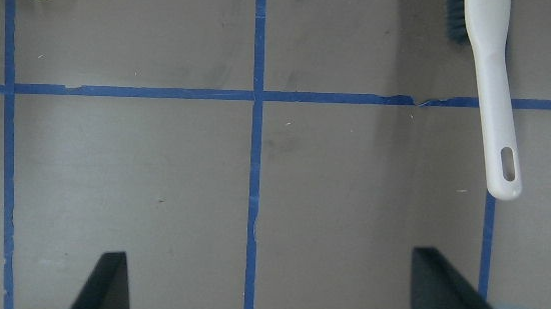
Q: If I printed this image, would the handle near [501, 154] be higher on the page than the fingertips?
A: Yes
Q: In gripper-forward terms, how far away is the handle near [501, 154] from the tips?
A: Around 22 centimeters
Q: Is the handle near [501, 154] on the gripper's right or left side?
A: Right
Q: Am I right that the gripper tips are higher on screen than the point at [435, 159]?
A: No
